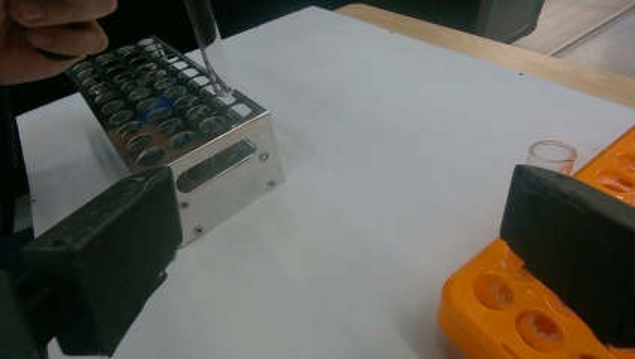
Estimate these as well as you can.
Tell me the distance from the viewpoint to point 472,97. It's about 34.8 centimetres away.
Tell me the distance from the viewpoint to point 228,301. It's about 21.6 centimetres away.
Tell me the distance from the viewpoint to point 578,127. It's about 29.7 centimetres away.
Tell me the distance from the viewpoint to point 318,42. It's about 49.0 centimetres away.
Tell me the distance from the viewpoint to point 536,65. It's about 41.8 centimetres away.
Tell me the distance from the viewpoint to point 271,147. It's about 26.0 centimetres away.
Measure point 228,301 to point 536,65, straight line. Estimated: 46.0 centimetres.
